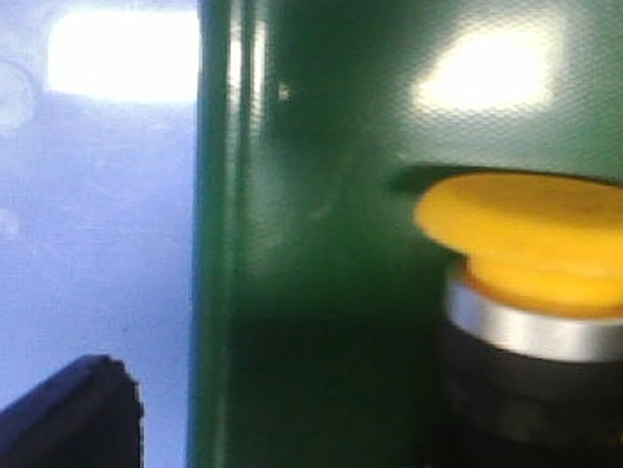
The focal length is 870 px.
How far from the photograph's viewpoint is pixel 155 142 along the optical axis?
0.202 metres

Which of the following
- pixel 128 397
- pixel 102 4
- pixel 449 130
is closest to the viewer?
pixel 128 397

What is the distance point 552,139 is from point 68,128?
115mm

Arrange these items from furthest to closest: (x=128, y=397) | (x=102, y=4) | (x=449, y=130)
(x=102, y=4)
(x=449, y=130)
(x=128, y=397)

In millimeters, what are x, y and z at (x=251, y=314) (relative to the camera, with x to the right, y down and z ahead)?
(-9, 13, 140)

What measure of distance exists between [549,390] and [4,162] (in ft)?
0.458

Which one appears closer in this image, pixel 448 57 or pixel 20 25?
pixel 448 57

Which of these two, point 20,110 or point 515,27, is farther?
point 20,110

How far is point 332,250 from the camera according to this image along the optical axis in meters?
0.137

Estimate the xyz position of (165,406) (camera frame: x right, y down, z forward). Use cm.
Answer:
(-3.4, 4.1, 21.4)

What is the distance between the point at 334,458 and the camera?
14.4 cm

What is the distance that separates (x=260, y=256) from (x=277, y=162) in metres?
0.015

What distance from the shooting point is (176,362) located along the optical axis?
212mm

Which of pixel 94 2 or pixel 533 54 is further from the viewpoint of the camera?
pixel 94 2

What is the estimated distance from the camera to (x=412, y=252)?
0.449 feet

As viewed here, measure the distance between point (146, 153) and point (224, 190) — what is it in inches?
2.77

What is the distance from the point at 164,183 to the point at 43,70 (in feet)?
0.117

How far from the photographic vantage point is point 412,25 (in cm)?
12.9

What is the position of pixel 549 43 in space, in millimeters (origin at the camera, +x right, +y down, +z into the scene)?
(36, -29, 129)

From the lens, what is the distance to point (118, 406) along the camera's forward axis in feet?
0.359

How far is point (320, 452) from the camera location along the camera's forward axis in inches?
5.67

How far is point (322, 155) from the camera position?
134 mm

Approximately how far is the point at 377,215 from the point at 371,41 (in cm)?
2.7
